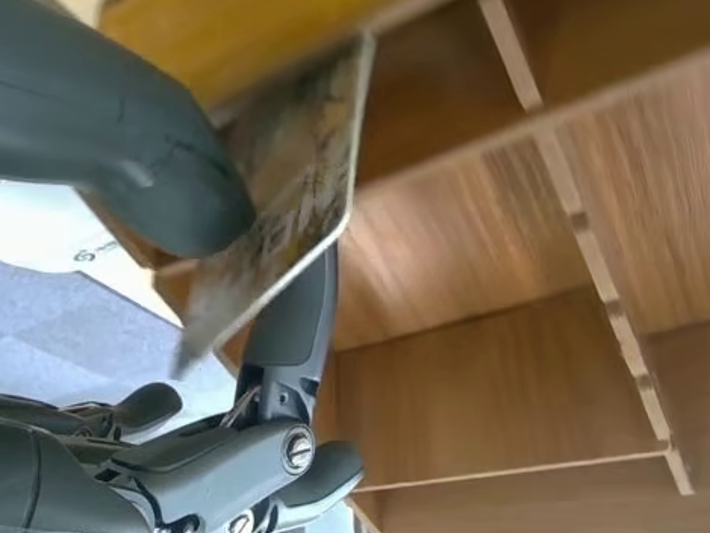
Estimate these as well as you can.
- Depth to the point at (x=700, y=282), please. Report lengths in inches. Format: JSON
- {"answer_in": 8.7}
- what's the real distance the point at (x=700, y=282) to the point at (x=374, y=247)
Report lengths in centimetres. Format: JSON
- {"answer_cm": 9.7}
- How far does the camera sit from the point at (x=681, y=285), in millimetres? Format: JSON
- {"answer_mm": 222}
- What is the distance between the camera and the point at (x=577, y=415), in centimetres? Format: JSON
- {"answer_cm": 21.1}
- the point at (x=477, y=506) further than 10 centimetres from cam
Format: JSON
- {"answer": true}
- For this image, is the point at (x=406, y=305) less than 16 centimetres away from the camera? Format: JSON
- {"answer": false}
